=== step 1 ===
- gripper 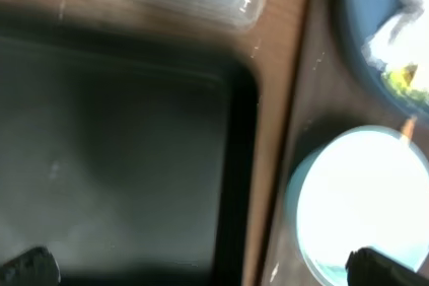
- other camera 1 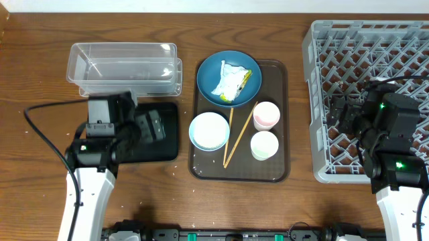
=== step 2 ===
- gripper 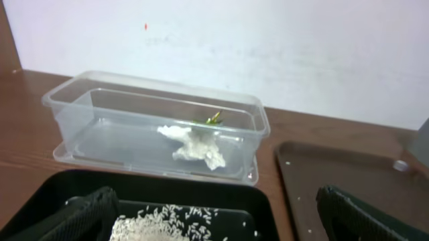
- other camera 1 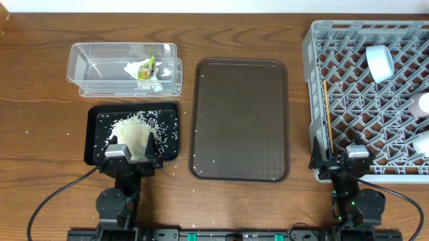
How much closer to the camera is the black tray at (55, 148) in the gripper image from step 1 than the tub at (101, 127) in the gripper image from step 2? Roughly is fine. 8 centimetres
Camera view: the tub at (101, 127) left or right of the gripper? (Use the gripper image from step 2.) left
